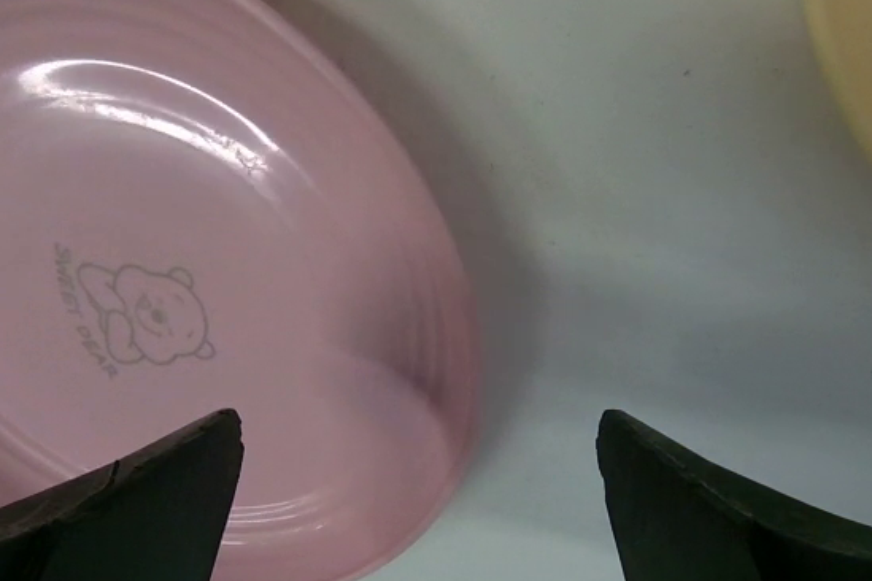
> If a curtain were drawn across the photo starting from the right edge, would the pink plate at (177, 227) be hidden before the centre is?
no
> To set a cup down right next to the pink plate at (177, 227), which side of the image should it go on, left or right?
left
